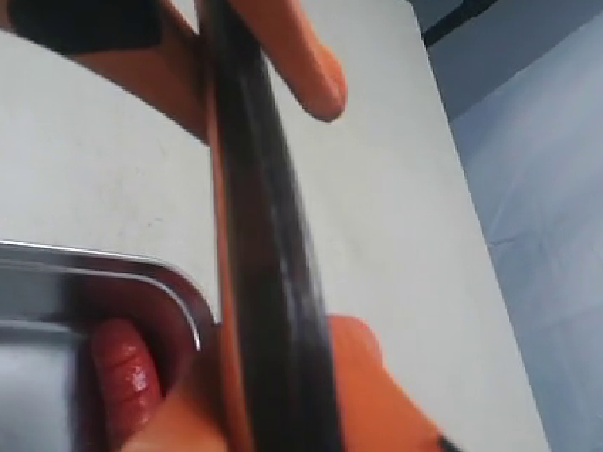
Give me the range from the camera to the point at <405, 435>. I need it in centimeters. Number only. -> 8.2
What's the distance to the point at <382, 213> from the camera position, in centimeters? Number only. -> 61.2
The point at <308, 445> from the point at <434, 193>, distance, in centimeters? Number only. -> 63.3
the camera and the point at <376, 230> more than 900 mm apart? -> No.
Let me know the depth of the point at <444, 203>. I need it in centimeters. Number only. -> 69.5
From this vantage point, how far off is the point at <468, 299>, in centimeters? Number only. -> 64.6
